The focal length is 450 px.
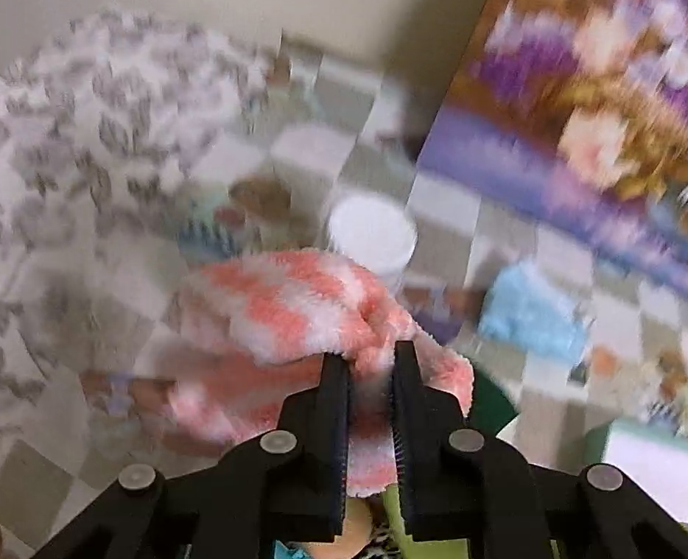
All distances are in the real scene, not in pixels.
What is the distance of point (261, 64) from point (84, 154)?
22.3 cm

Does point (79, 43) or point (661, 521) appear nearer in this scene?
point (661, 521)

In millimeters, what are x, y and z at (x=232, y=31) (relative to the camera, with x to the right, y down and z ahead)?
(-140, -298, 479)

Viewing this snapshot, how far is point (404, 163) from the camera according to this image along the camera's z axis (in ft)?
1.384

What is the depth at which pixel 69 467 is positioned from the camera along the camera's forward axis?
229mm

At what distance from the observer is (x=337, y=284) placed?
126 mm

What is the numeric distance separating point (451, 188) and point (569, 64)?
163 mm

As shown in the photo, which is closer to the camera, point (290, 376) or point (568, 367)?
point (290, 376)

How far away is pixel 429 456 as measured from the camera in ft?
0.255

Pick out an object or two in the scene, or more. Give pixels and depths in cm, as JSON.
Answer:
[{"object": "flower painting", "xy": [661, 115], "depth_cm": 31.7}, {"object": "fluffy pink-and-white cloth", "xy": [292, 308], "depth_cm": 11.3}]

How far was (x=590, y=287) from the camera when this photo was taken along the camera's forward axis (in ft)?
1.283

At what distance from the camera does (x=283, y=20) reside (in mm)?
455

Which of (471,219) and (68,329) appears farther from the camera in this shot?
(471,219)

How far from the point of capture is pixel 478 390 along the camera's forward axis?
28.6 centimetres

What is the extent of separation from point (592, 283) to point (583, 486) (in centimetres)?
38.7

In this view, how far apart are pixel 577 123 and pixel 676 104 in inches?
4.06

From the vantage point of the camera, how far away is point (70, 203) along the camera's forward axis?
0.320 metres

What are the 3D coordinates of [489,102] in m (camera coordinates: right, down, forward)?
(0.128, -0.155, 0.362)
